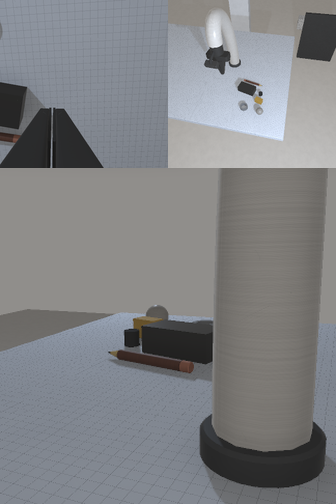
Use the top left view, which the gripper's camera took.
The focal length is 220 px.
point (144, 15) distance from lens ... 32.3cm
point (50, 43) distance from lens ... 32.2cm
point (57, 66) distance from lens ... 33.5cm
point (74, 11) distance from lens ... 31.1cm
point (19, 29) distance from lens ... 31.1cm
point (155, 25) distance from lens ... 32.9cm
